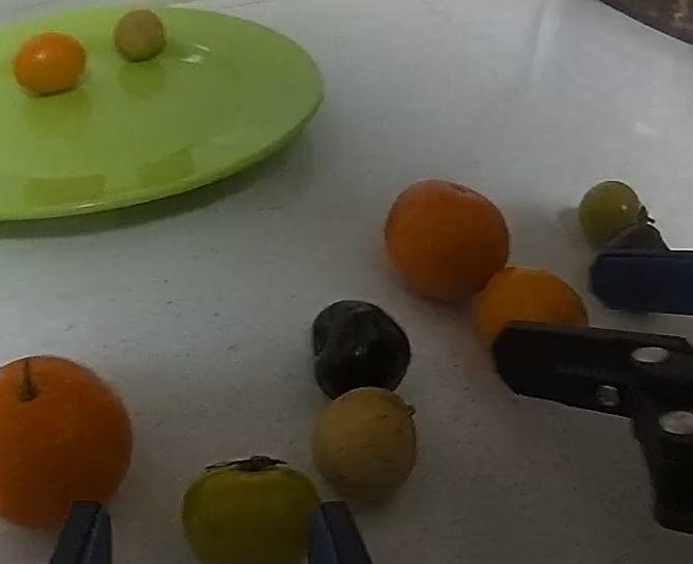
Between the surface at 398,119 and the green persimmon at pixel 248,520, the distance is 23.1 cm.
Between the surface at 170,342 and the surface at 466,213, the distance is 9.7 cm.
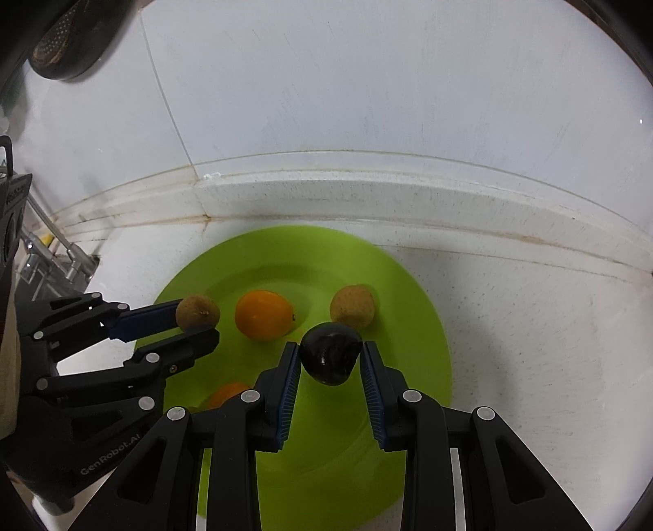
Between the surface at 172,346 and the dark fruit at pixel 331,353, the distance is 8.2 cm.
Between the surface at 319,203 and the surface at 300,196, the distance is 1.8 cm.
